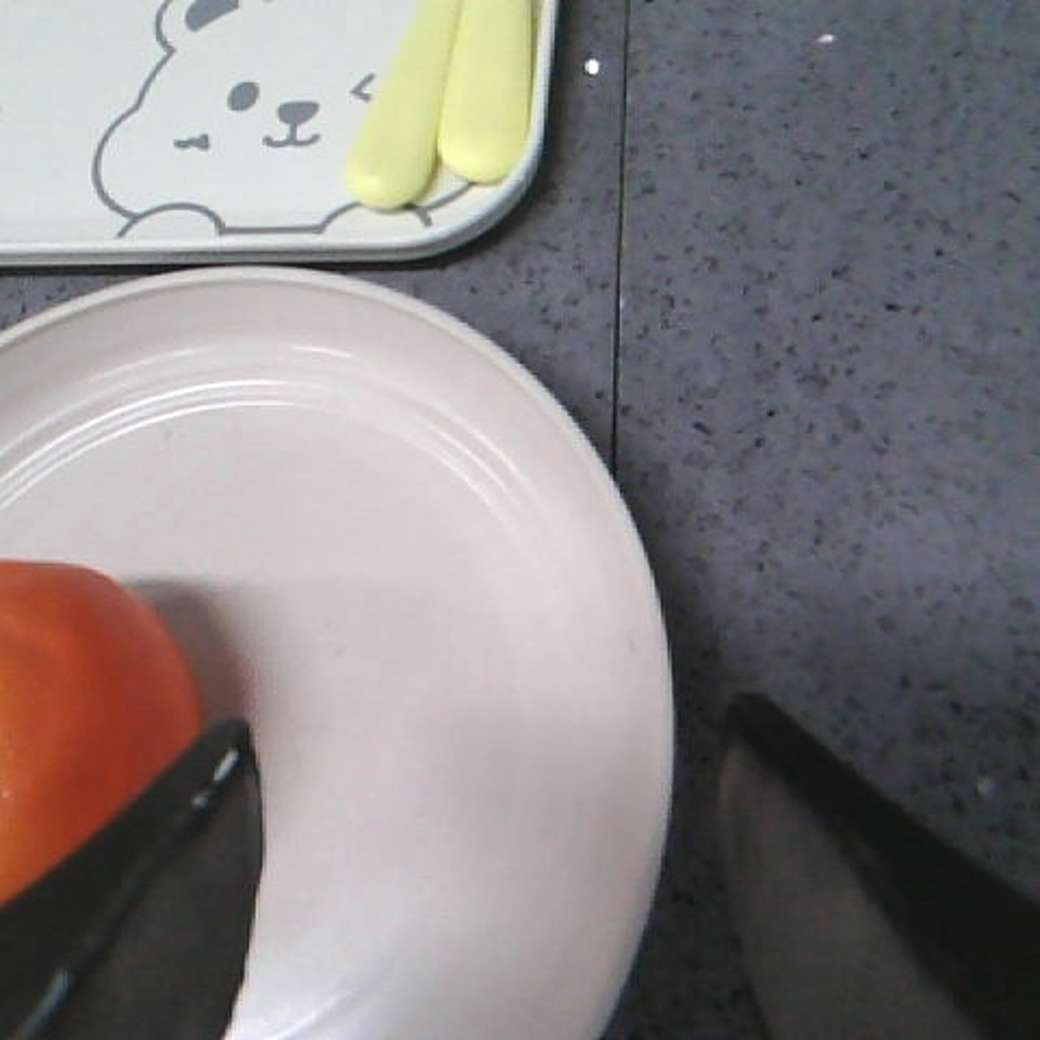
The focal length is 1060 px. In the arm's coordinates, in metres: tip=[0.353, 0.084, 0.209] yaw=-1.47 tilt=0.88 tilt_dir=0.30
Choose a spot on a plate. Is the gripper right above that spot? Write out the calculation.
Plate: pixel (386, 551)
Spot straight below the gripper: (601, 882)
Gap right in the picture ≈ -0.043 m
Gap up in the picture ≈ 0.071 m
Picture right, in the arm's axes = (cos(yaw), sin(yaw)) = (cos(-1.47), sin(-1.47)) = (0.101, -0.995)
Picture up, in the arm's axes = (-sin(yaw), cos(yaw)) = (0.995, 0.101)
Move = gap right × picture right + gap up × picture up = -0.043 × (0.101, -0.995) + 0.071 × (0.995, 0.101) = (0.066, 0.050) m
Goal = tip + move = (0.353, 0.084) + (0.066, 0.050) = (0.419, 0.134) m
Length of the move = √(0.066² + 0.050²) = 0.083 m
Lined up (within 0.02 m)? 0.083 ≥ 0.02, so no
